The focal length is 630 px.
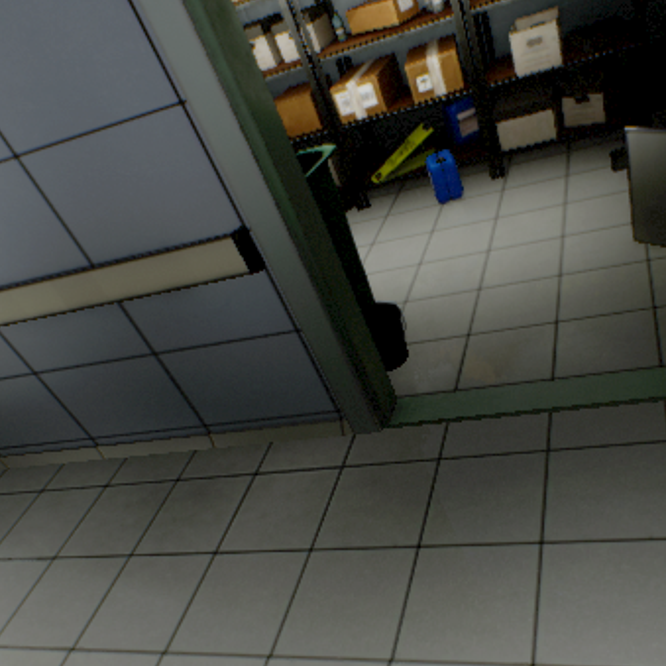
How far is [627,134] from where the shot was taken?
3267mm

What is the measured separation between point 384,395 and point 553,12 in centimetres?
351

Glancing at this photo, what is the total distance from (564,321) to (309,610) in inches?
80.0

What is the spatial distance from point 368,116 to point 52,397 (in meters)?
3.27

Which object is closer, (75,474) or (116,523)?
(116,523)

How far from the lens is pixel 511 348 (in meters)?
3.32

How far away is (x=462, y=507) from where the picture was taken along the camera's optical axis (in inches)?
98.7

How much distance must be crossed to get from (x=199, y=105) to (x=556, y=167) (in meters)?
3.49

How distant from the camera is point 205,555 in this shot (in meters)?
2.89

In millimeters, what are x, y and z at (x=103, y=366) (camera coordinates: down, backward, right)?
(212, -3500, -1165)

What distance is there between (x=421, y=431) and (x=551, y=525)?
91cm

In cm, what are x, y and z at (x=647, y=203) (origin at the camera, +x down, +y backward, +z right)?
(-68, -335, 170)

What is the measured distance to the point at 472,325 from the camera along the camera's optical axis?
366 cm

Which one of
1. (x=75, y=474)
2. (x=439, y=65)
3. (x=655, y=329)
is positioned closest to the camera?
(x=655, y=329)

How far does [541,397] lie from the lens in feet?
9.36

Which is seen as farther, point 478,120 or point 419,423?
point 478,120

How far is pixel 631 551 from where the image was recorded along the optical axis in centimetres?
202

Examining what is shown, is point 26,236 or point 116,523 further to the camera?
point 116,523

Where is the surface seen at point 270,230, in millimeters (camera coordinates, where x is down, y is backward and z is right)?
(-378, -2683, -226)

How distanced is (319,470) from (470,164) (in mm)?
3301

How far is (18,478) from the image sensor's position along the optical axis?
13.7ft

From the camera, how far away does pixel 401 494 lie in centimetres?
272

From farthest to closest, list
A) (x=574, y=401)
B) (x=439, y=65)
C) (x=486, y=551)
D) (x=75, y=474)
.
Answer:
1. (x=439, y=65)
2. (x=75, y=474)
3. (x=574, y=401)
4. (x=486, y=551)
